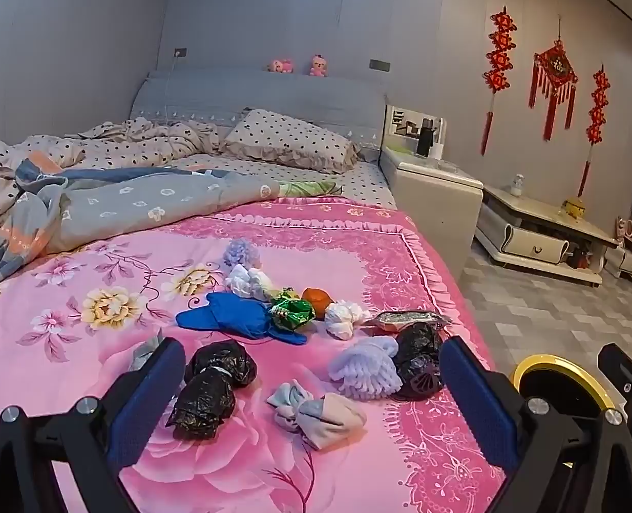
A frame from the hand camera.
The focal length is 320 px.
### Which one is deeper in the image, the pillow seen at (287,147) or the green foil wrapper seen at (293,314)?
The pillow.

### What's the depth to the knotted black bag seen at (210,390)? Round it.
Approx. 25 centimetres.

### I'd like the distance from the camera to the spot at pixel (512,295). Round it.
Approx. 164 centimetres.

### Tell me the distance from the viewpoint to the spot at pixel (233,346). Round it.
Approx. 32 centimetres.

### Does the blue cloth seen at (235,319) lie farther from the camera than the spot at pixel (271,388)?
Yes.

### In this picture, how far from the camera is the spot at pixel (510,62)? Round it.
Approx. 191 centimetres.

